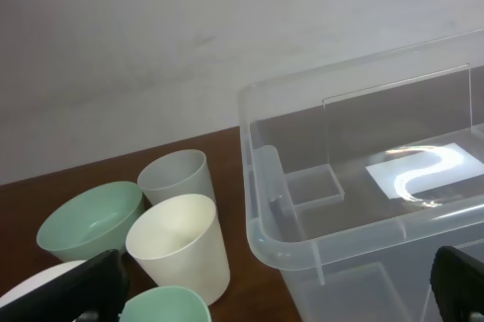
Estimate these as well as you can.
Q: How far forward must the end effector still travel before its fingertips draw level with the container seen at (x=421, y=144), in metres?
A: Roughly 0.328 metres.
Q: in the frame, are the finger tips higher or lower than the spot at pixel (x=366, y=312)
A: The finger tips are higher in the frame.
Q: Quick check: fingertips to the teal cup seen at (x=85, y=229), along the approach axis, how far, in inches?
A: Approximately 10.1 inches.
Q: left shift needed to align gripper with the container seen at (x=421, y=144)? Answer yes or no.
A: No.
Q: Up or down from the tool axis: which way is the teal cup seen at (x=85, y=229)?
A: In the tool frame, pointing straight at the teal cup seen at (x=85, y=229) requires the gripper to move down.
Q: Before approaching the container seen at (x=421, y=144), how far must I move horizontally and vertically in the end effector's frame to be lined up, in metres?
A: It's 0.189 metres right and 0.112 metres down in the gripper's frame.
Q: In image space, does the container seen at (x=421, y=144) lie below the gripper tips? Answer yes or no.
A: No.
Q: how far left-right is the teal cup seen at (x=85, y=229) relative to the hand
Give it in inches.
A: It's 10.2 inches left.
